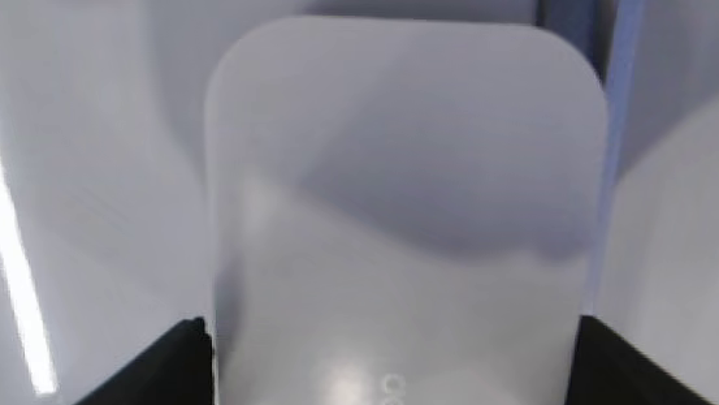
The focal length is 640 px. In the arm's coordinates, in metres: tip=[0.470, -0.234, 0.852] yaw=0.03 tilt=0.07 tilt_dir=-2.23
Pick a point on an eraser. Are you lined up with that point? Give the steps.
Eraser: pixel (399, 274)
Spot straight below the gripper: (381, 357)
Offset right in the image ≈ 0.004 m
Offset up in the image ≈ 0.023 m
Image right, in the arm's axes = (cos(yaw), sin(yaw)) = (cos(0.03), sin(0.03)) = (1.000, 0.030)
Image up, in the arm's axes = (-sin(yaw), cos(yaw)) = (-0.030, 1.000)
Move = offset right * image right + offset up * image up = 0.004 * (1.000, 0.030) + 0.023 * (-0.030, 1.000) = (0.003, 0.023) m
New position = tip + move = (0.470, -0.234) + (0.003, 0.023) = (0.473, -0.211) m
Length of the move = sqrt(0.003^2 + 0.023^2) = 0.023 m
Lined up (within 0.02 m)? 0.023 >= 0.02, so no
